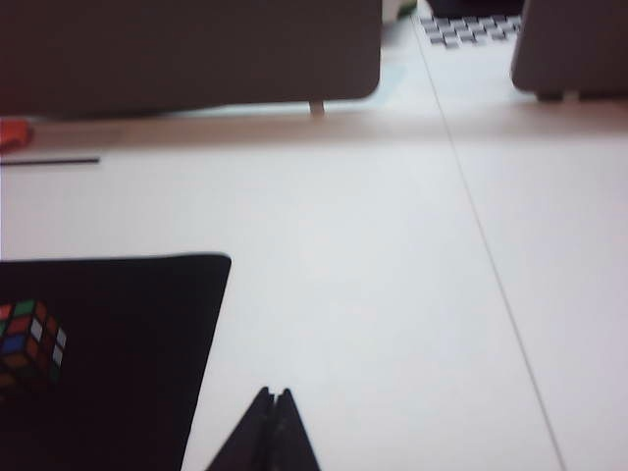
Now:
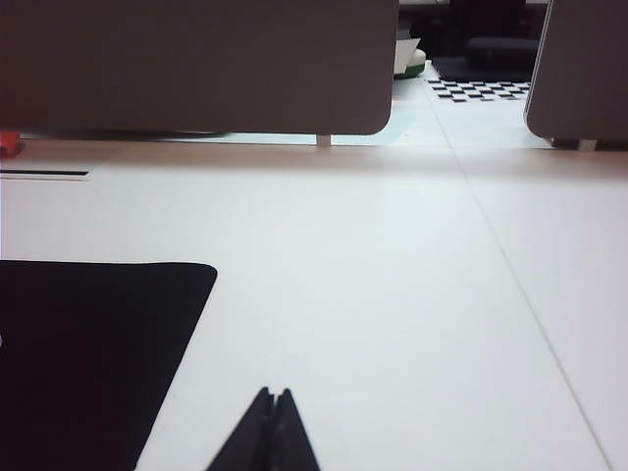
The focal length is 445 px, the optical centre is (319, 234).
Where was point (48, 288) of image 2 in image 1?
[91, 285]
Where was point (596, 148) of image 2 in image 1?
[580, 99]
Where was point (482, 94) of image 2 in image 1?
[474, 35]
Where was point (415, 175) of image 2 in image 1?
[405, 142]
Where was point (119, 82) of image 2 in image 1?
[115, 66]
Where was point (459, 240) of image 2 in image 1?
[443, 214]
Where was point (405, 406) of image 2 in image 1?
[393, 373]
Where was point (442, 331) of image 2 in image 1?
[424, 305]
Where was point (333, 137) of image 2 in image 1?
[326, 104]
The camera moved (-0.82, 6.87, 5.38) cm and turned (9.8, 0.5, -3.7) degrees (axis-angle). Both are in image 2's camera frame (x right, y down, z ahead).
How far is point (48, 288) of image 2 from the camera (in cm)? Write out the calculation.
Match in image 1: (91, 285)
Lens distortion: small
With the camera's turn undone = (91, 285) rotated by (-9.8, -0.5, 3.7) degrees = (73, 349)
Parallax in y = 349 - 288 = 61 px
Pixels from centre = 349 - 234 = 115 px
Depth = (focal length * move down - pixels from centre * move ahead) / parallax = (445 * 6.87 - 115 * 5.38) / 61 = (3057.15 - 618.7) / 61 = 2438.45 / 61 = 40.0 cm
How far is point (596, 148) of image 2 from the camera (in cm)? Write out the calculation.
Match in image 1: (580, 99)
Lens distortion: small
With the camera's turn undone = (580, 99) rotated by (-9.8, -0.5, 3.7) degrees = (572, 195)
Parallax in y = 195 - 148 = 47 px
Pixels from centre = 195 - 234 = -39 px
Depth = (focal length * move down - pixels from centre * move ahead) / parallax = (445 * 6.87 - (-39) * 5.38) / 47 = (3057.15 - (-209.82)) / 47 = 3266.97 / 47 = 69.5 cm
